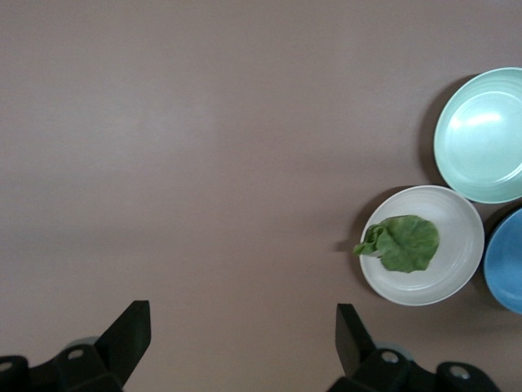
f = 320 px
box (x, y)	not in this picture
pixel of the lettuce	column 401, row 242
